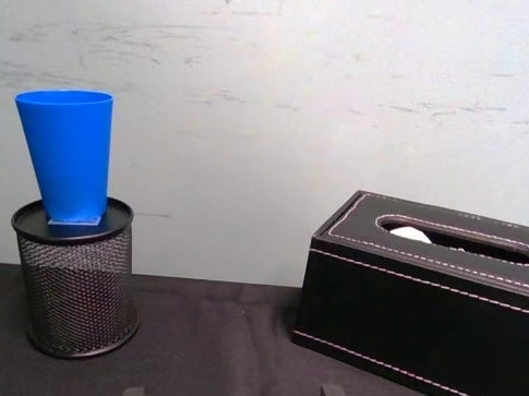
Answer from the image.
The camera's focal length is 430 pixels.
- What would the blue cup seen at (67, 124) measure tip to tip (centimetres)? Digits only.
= 9.4
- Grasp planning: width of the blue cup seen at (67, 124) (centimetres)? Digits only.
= 5.0
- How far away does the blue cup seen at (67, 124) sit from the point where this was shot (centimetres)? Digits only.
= 26.1
